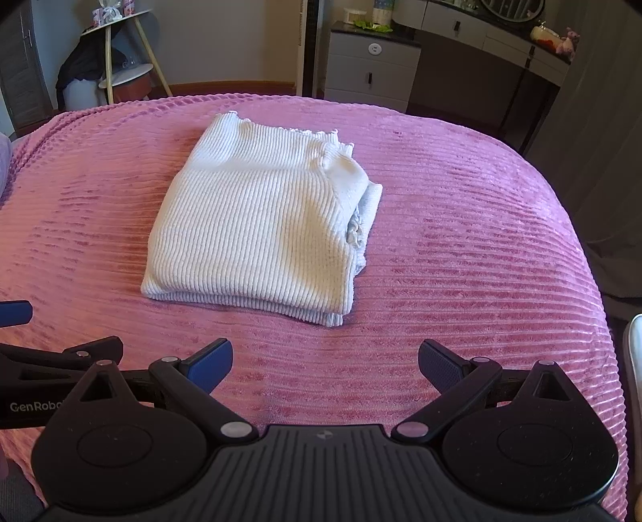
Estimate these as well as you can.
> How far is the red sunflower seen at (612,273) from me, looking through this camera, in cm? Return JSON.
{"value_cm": null}
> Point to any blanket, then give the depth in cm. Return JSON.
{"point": [462, 261], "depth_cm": 29.8}
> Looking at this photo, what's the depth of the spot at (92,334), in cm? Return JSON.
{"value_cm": 21.5}
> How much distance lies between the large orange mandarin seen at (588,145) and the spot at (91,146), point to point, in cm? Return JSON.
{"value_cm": null}
